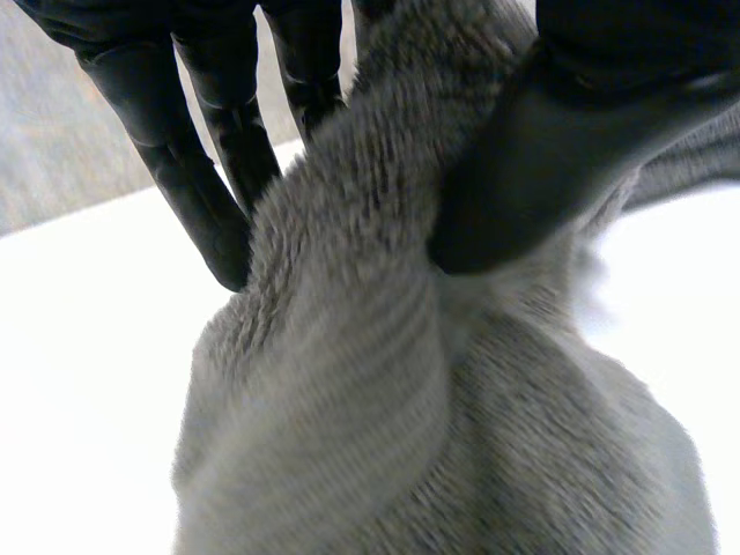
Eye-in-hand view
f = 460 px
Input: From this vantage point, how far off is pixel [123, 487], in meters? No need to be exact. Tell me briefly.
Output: In this image, the depth of pixel [123, 487] is roughly 0.37 m.
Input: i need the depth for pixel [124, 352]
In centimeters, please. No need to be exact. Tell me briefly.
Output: The camera is separated from pixel [124, 352] by 46 cm.
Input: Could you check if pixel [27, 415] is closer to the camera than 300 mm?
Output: no
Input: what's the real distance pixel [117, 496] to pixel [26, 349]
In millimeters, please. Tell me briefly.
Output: Straight-line distance, pixel [117, 496] to pixel [26, 349]: 211 mm.
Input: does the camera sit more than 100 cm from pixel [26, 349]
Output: no
